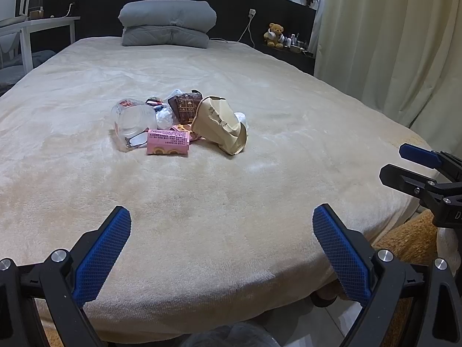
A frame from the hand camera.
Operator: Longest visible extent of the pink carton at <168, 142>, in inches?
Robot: I'd say 2.5 inches.
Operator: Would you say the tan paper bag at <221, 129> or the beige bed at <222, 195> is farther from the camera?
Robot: It's the tan paper bag.
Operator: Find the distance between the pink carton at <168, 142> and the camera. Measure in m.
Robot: I'd say 0.327 meters.
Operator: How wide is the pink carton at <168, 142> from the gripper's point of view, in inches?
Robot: 1.4 inches, roughly.
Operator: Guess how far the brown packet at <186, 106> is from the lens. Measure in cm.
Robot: 38.9 centimeters.
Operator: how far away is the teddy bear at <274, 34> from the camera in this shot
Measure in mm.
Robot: Somewhere near 2011 millimeters.
